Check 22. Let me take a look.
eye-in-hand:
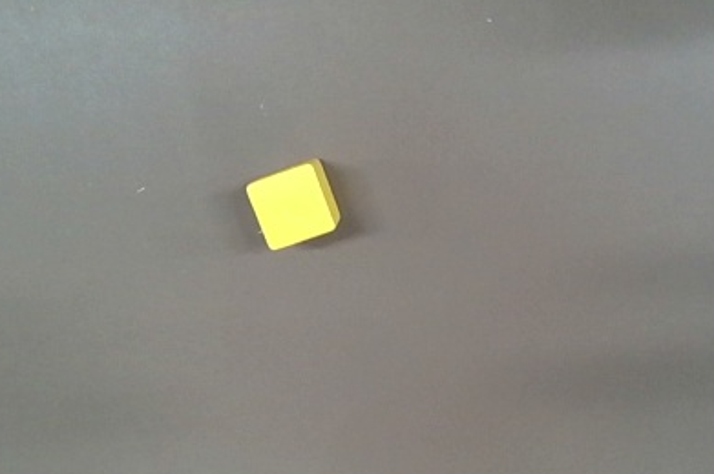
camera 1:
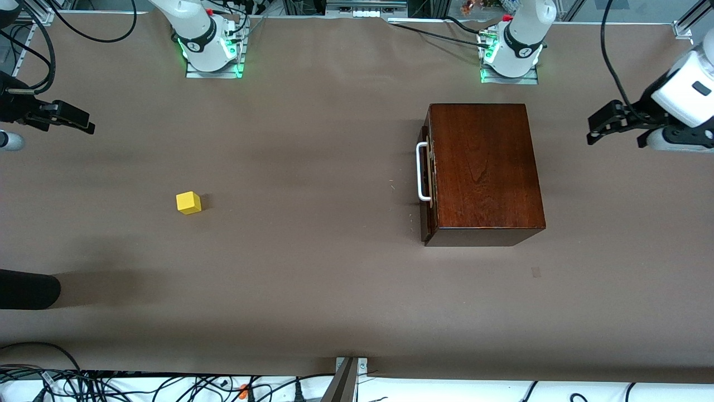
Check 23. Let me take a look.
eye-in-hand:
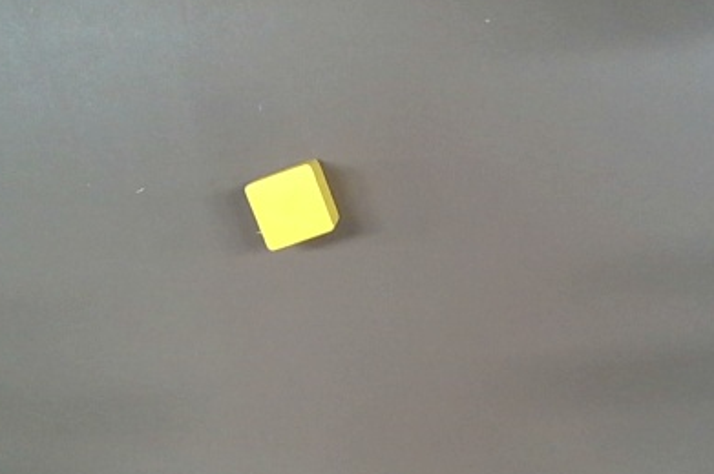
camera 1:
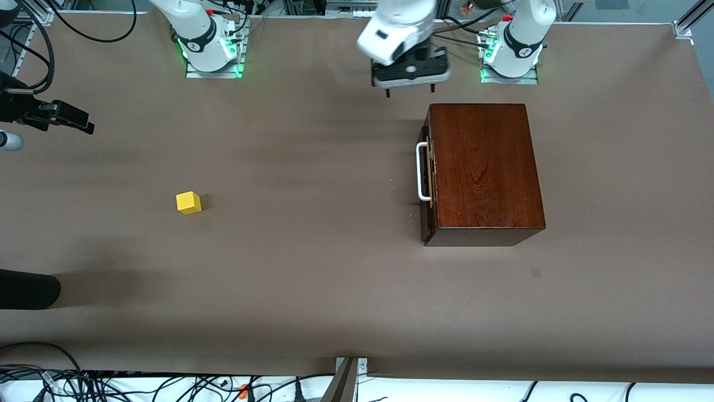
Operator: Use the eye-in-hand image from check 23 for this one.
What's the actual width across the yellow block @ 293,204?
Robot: around 0.057 metres
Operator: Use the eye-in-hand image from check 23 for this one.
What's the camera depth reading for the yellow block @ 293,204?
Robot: around 0.490 metres
